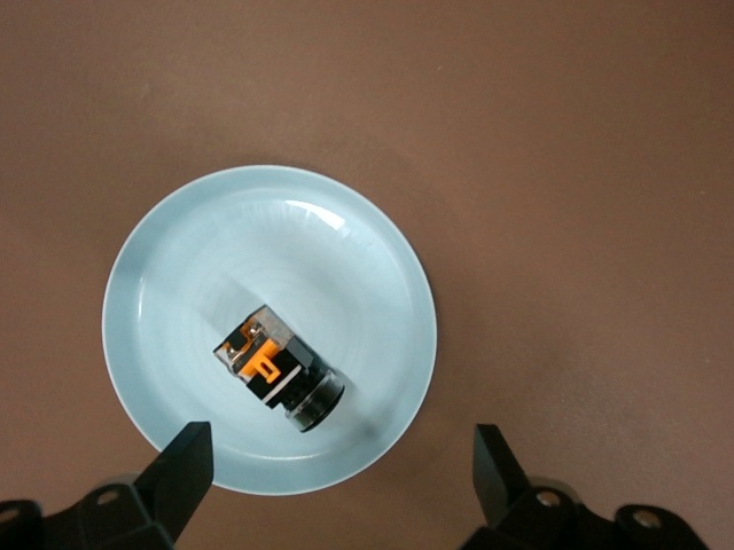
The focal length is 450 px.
### How far forward is the plate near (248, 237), measured from the fingertips along where the gripper points?
9.7 cm

### Where is the plate left-right relative to the gripper fingers, and how far?
left 6.0 cm

